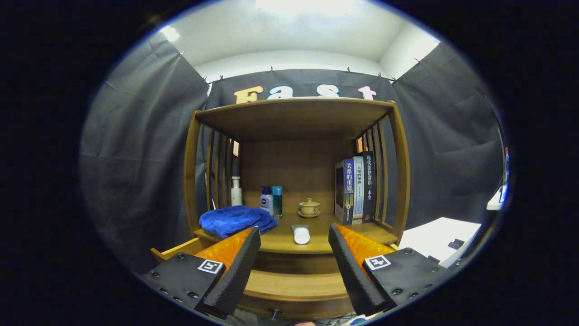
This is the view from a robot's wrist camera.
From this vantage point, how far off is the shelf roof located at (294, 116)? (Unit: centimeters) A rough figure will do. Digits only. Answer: 41
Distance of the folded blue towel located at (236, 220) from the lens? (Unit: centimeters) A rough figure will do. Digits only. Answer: 33
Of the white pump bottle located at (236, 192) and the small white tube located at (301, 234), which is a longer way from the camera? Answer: white pump bottle
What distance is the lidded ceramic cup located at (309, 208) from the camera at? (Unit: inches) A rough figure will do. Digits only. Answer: 21
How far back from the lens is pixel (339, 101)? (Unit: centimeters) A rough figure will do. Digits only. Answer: 32
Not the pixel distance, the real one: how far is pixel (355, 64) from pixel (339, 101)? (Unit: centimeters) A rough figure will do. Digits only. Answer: 185
